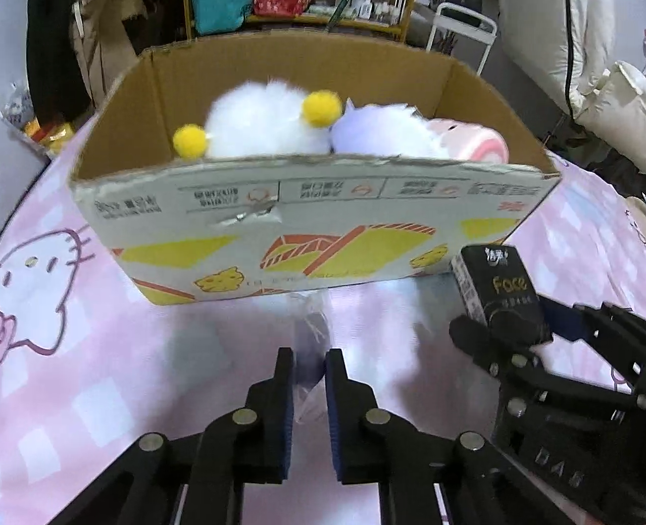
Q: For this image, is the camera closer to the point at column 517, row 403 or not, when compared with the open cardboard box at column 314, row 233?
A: Yep
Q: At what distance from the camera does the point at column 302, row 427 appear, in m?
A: Roughly 0.149 meters.
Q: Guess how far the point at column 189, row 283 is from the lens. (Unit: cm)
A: About 15.4 centimeters from the camera.
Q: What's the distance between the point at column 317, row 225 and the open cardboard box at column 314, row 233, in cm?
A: I'd say 0.6 centimeters.
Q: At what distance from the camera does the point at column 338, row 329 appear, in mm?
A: Maybe 184 millimeters.
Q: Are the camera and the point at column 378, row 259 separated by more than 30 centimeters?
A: Nope
